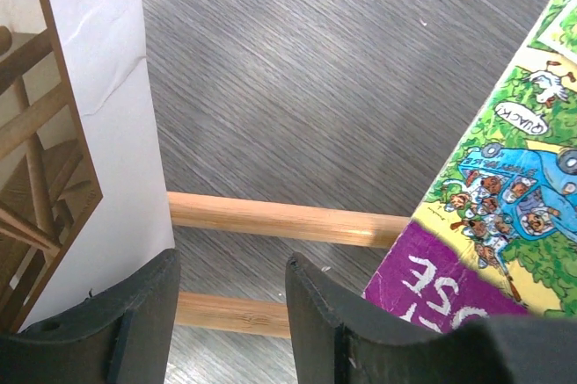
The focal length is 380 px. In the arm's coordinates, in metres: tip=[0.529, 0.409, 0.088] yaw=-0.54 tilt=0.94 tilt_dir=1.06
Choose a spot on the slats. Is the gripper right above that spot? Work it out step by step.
Slats: pixel (283, 220)
Spot straight below the gripper: (236, 251)
Gap right in the image ≈ 0.022 m
Gap up in the image ≈ 0.016 m
Image right, in the arm's axes = (cos(yaw), sin(yaw)) = (cos(-0.54), sin(-0.54)) = (0.858, -0.514)
Image up, in the arm's axes = (-sin(yaw), cos(yaw)) = (0.514, 0.858)
Move = gap right · image right + gap up · image up = 0.022 · (0.858, -0.514) + 0.016 · (0.514, 0.858) = (0.027, 0.002) m
Target = tip + move = (0.529, 0.409) + (0.027, 0.002) = (0.556, 0.411) m
Distance to move = √(0.027² + 0.002²) = 0.027 m
Lined up (within 0.02 m)? 0.027 ≥ 0.02, so no
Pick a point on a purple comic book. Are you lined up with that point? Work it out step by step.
Purple comic book: pixel (503, 198)
Spot straight below the gripper: (236, 251)
Gap right in the image ≈ 0.083 m
Gap up in the image ≈ 0.019 m
Image right, in the arm's axes = (cos(yaw), sin(yaw)) = (cos(-0.54), sin(-0.54)) = (0.858, -0.514)
Image up, in the arm's axes = (-sin(yaw), cos(yaw)) = (0.514, 0.858)
Move = gap right · image right + gap up · image up = 0.083 · (0.858, -0.514) + 0.019 · (0.514, 0.858) = (0.081, -0.026) m
Target = tip + move = (0.529, 0.409) + (0.081, -0.026) = (0.610, 0.383) m
Distance to move = √(0.081² + (-0.026)²) = 0.085 m
Lined up (within 0.02 m)? 0.085 ≥ 0.02, so no
